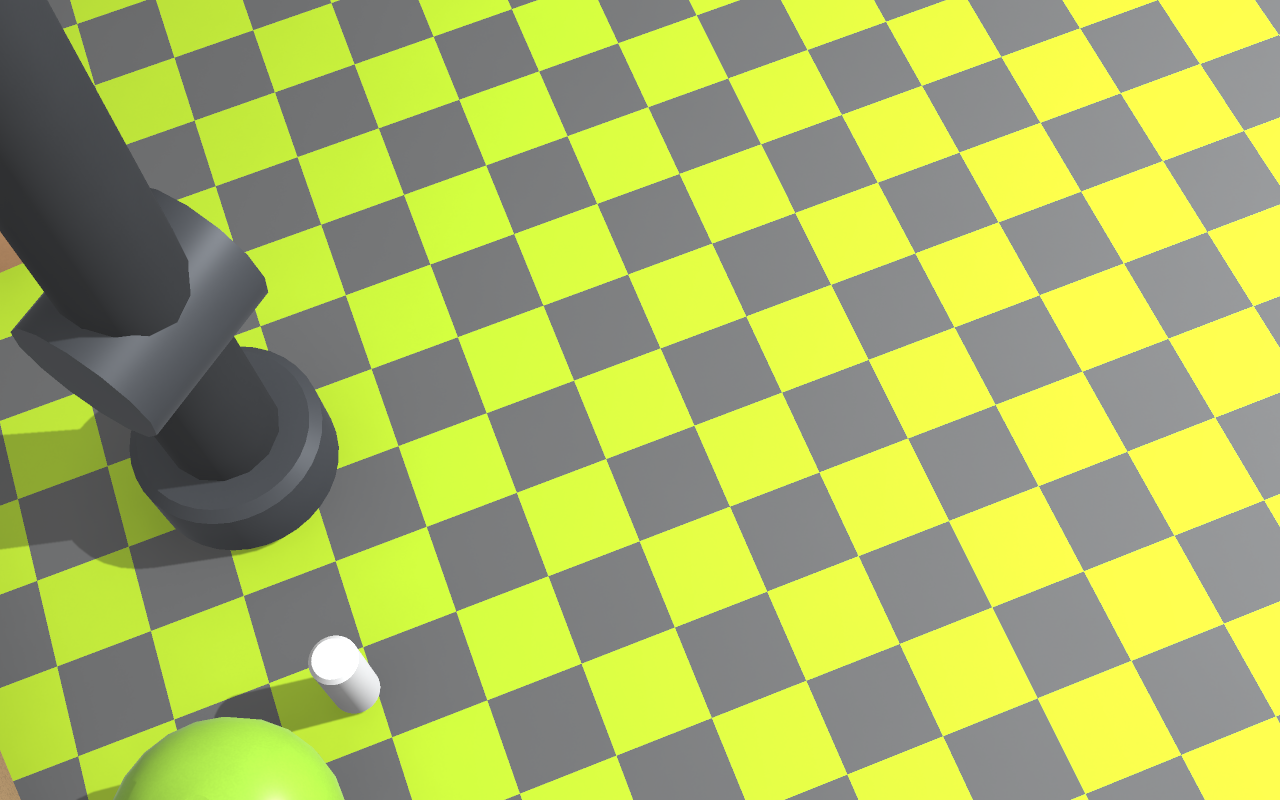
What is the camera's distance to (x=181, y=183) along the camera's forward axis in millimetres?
752

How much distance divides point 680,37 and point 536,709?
303 mm

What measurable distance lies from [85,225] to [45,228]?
11mm

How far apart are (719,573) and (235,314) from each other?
8.02 inches

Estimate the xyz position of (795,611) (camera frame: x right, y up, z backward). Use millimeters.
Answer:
(57, -78, -648)

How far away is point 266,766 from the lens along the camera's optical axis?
56.9 centimetres

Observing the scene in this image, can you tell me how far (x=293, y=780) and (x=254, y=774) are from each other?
0.043 feet

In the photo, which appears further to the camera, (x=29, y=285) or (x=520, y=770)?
(x=29, y=285)

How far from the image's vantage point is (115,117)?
770mm

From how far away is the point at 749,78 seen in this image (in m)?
0.753

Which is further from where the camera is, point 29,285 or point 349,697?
point 29,285

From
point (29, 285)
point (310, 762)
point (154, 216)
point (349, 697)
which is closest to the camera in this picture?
point (154, 216)

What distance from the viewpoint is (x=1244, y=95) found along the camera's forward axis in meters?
0.730

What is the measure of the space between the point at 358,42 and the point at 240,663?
285mm

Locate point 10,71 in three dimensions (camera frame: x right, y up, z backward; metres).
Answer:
(-0.153, 0.080, -0.428)

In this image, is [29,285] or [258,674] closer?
[258,674]

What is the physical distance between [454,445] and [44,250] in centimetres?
22.2

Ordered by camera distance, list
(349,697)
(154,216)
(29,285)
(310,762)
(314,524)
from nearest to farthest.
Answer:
(154,216)
(310,762)
(349,697)
(314,524)
(29,285)

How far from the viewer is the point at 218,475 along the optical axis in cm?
64.5

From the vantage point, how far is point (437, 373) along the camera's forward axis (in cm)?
70.2

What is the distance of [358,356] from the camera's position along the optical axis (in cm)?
70.8

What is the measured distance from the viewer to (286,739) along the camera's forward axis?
1.922 ft

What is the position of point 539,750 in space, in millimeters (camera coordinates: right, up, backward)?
(-36, -126, -632)
